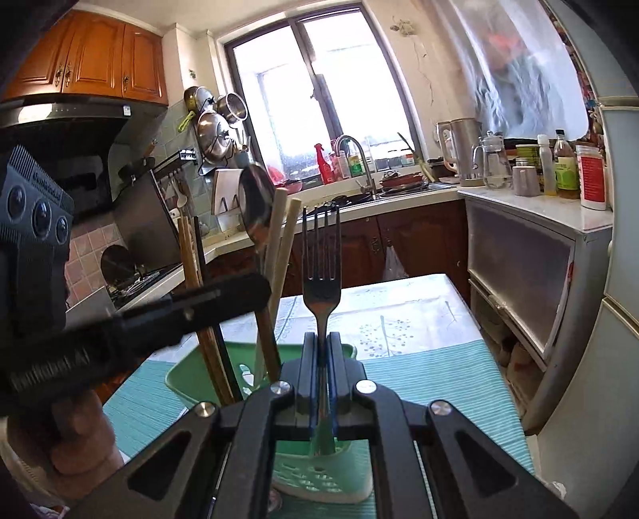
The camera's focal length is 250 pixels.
**Question:** Tell me the distance from the camera to pixel (x=149, y=397). I need it in centimetres.
**Answer:** It's 31.8 centimeters away.

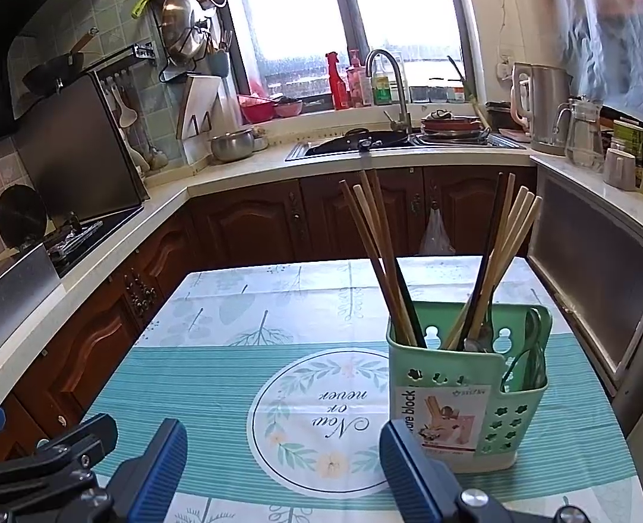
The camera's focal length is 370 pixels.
**Question:** Tell me the distance from the camera to pixel (x=444, y=388). I need it in centimetres.
**Answer:** It's 23.2 centimeters away.

